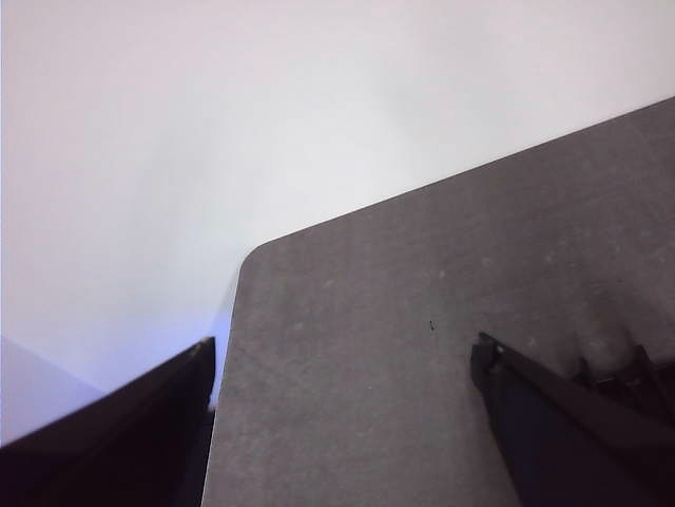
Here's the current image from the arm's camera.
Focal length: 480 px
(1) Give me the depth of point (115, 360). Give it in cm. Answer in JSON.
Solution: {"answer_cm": 119.4}
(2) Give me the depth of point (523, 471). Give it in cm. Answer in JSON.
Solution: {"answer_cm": 10.4}
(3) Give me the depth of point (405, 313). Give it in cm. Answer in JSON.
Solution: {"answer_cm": 69.0}
